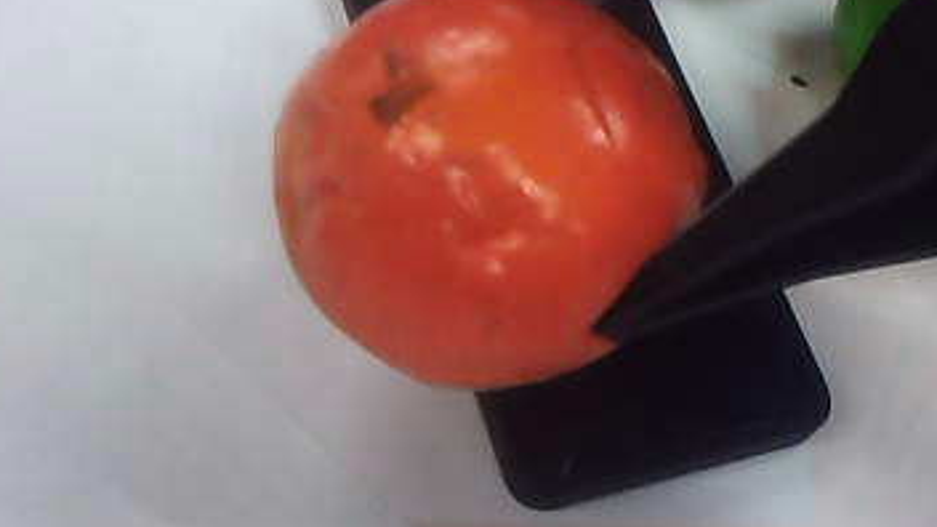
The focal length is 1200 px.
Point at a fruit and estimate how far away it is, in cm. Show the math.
Pixel: (488, 184)
Opposite edges: (370, 350), (588, 3)
Apparent span = √((588 − 370)² + (350 − 3)²) = 410 px
True span ≈ 7.2 cm
Depth = focal length × true span / apparent span = 1200 × 7.2 / 410 = 21.1 cm
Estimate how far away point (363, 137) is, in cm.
19.5
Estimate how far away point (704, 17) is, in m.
0.346
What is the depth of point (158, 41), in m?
0.299
